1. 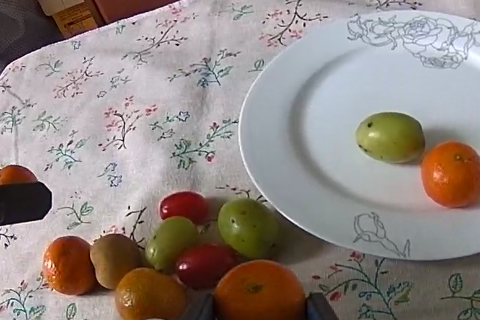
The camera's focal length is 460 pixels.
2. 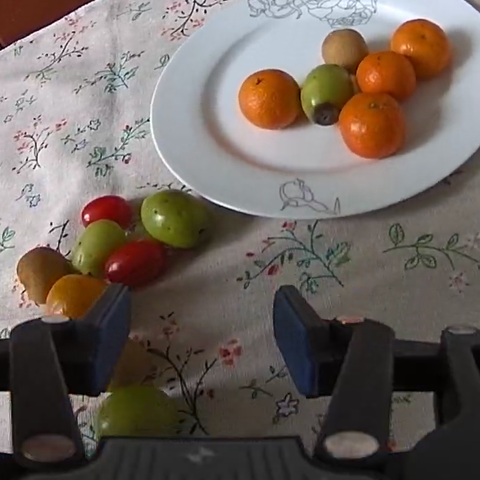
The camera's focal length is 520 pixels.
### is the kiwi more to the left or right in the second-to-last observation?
left

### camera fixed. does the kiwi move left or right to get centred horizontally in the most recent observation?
left

